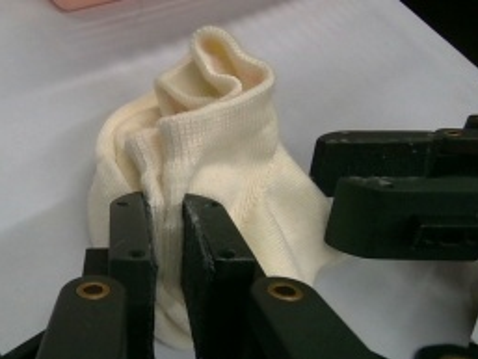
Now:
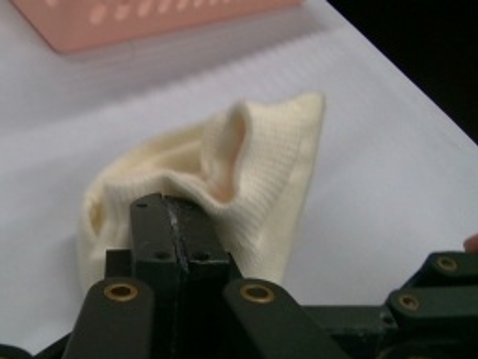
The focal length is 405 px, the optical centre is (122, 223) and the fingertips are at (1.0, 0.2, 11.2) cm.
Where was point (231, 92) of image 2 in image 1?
[245, 46]
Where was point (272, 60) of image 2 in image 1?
[287, 14]
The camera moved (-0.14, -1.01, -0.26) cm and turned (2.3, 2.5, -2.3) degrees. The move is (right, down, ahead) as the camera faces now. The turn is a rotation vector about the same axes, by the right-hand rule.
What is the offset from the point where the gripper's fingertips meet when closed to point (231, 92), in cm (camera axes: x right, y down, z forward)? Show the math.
Match in image 1: (245, 46)
Lens distortion: small
Without the rotation = (245, 46) rotated by (-2.3, -2.5, 2.3) degrees = (231, 72)
Shift in y = 72 - 92 = -20 px
Pixels from centre = 72 - 223 = -151 px
Depth = (focal length × move down - pixels from centre × move ahead) / shift = (405 × (-1.01) - (-151) × (-0.26)) / (-20) = (-409.05 - 39.26) / (-20) = -448.31 / (-20) = 22.4 cm
Right of the camera = (x - centre x) × depth / focal length = (231 - 122) × 22.4 / 405 = 6.0 cm
Down from the camera = (y - centre y) × depth / focal length = (92 - 223) × 22.4 / 405 = -7.2 cm
Offset = (right, down, depth) - fingertips = (6.0, -7.2, 22.4) - (1.0, 0.2, 11.2) = (5.0, -7.4, 11.2) cm
If I closed now, would that point be between the fingertips? no
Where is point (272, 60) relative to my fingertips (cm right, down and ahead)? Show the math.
Match in image 1: (287, 14)
Lens distortion: small, but there's too little parallax to triangulate reliably
Depth ≈ 26.0 cm
Right of the camera = (x - centre x) × depth / focal length = (272 - 122) × 26.0 / 405 = 9.6 cm
Down from the camera = (y - centre y) × depth / focal length = (60 - 223) × 26.0 / 405 = -10.5 cm
Offset = (right, down, depth) - fingertips = (9.6, -10.5, 26.0) - (1.0, 0.2, 11.2) = (8.6, -10.7, 14.8) cm
If I closed now, would that point be between the fingertips? no
